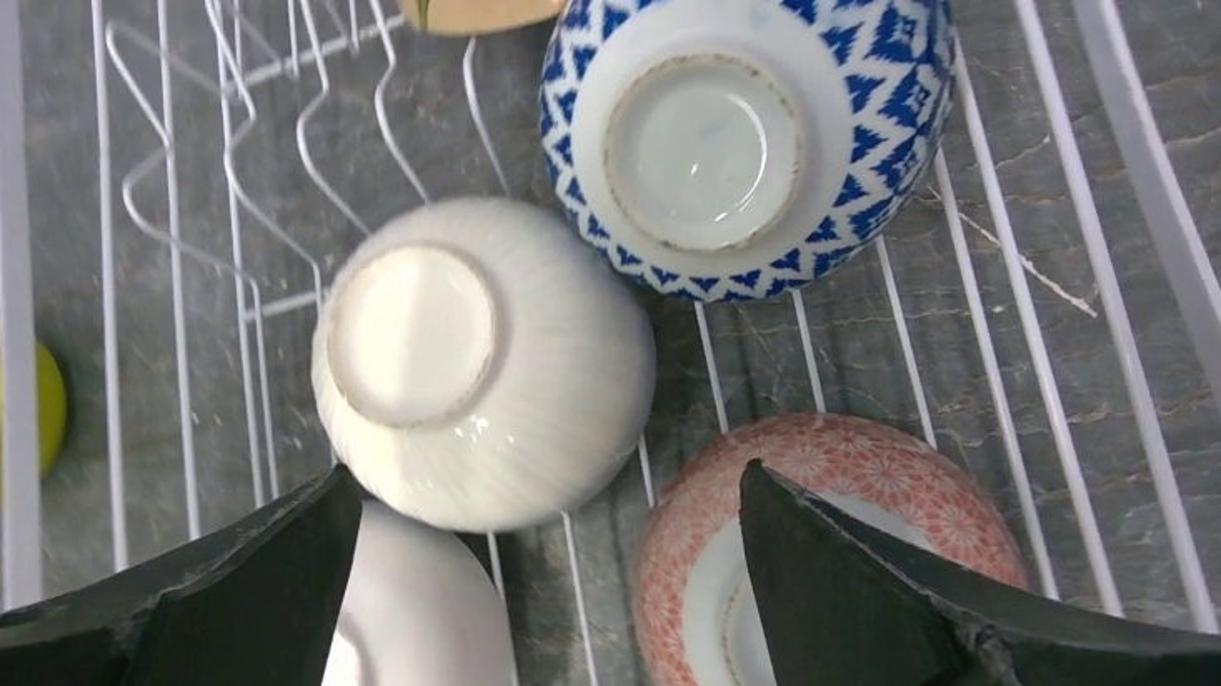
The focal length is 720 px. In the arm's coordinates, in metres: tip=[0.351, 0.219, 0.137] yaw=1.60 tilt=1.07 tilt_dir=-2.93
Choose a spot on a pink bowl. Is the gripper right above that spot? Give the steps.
Pink bowl: pixel (682, 566)
Spot straight below the gripper: (651, 497)
Gap right in the picture ~ 0.019 m
Gap up in the picture ~ -0.021 m
Picture right, in the arm's axes = (cos(yaw), sin(yaw)) = (cos(1.60), sin(1.60)) = (-0.029, 1.000)
Picture up, in the arm's axes = (-sin(yaw), cos(yaw)) = (-1.000, -0.029)
Move = gap right * picture right + gap up * picture up = 0.019 * (-0.029, 1.000) + (-0.021) * (-1.000, -0.029) = (0.020, 0.020) m
New position = tip + move = (0.351, 0.219) + (0.020, 0.020) = (0.371, 0.239) m
Distance to move = sqrt(0.020**2 + 0.020**2) = 0.028 m
Lined up (within 0.02 m)? 0.028 >= 0.02, so no
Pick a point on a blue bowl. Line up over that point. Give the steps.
Blue bowl: pixel (743, 142)
Spot straight below the gripper: (651, 497)
Gap right in the picture ~ 0.041 m
Gap up in the picture ~ 0.079 m
Picture right, in the arm's axes = (cos(yaw), sin(yaw)) = (cos(1.60), sin(1.60)) = (-0.029, 1.000)
Picture up, in the arm's axes = (-sin(yaw), cos(yaw)) = (-1.000, -0.029)
Move = gap right * picture right + gap up * picture up = 0.041 * (-0.029, 1.000) + 0.079 * (-1.000, -0.029) = (-0.080, 0.039) m
New position = tip + move = (0.351, 0.219) + (-0.080, 0.039) = (0.271, 0.258) m
Distance to move = sqrt((-0.080)**2 + 0.039**2) = 0.089 m
Lined up to begin with (within 0.02 m)? 0.089 >= 0.02, so no
